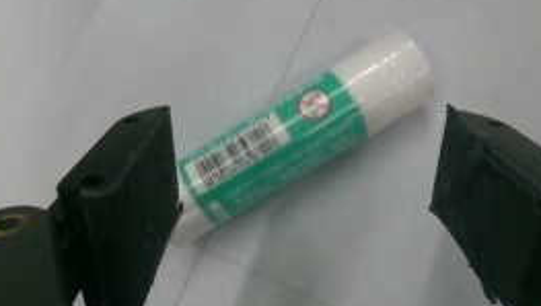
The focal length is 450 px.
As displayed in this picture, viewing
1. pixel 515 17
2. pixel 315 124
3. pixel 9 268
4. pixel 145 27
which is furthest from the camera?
pixel 145 27

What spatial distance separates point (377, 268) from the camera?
0.143m

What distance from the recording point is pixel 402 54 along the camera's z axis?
0.444 feet

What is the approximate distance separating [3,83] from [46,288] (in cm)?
15.8

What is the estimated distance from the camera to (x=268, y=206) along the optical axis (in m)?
0.155

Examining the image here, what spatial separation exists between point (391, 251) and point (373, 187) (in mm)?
22

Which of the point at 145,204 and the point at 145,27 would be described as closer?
the point at 145,204

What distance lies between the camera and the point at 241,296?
5.82 inches

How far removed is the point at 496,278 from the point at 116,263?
7.2 centimetres

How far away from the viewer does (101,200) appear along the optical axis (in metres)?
0.072

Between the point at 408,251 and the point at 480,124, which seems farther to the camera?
the point at 408,251

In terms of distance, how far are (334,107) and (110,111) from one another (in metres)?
0.091

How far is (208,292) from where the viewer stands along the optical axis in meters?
0.150

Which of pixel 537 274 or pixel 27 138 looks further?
pixel 27 138

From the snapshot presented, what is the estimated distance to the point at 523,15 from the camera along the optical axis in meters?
0.159

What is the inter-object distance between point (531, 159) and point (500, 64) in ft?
0.282

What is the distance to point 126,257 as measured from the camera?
0.255 feet

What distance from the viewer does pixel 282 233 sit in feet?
0.497

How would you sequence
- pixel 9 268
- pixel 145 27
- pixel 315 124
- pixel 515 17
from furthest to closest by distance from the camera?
pixel 145 27 → pixel 515 17 → pixel 315 124 → pixel 9 268

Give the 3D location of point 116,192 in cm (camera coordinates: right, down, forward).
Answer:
(-2.5, 0.6, 7.3)

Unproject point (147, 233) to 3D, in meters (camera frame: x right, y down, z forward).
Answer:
(-0.024, 0.016, 0.088)

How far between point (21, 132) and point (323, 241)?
0.127 metres

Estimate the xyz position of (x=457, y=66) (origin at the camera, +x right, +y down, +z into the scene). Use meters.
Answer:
(0.066, -0.030, 0.157)
